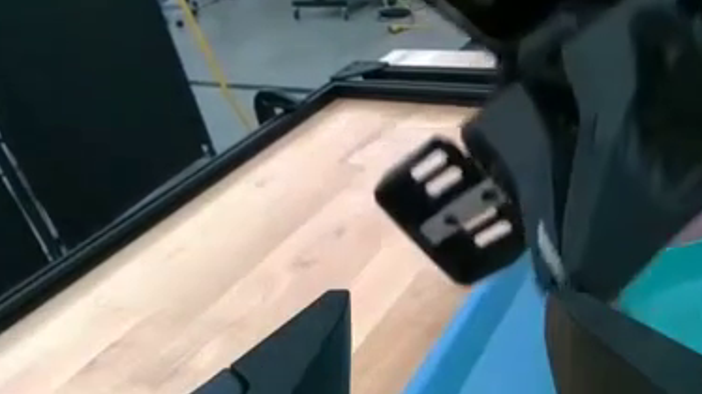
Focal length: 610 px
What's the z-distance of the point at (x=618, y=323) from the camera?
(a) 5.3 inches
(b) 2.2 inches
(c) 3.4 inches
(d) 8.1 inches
c
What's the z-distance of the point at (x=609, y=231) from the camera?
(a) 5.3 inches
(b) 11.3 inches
a
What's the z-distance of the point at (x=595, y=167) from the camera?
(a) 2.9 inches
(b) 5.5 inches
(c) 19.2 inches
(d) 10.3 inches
b
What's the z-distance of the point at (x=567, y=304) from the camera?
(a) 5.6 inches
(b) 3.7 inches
b
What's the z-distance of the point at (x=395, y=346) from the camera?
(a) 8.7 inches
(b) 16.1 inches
b
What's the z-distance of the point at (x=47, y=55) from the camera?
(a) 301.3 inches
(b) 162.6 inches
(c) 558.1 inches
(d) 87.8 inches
d
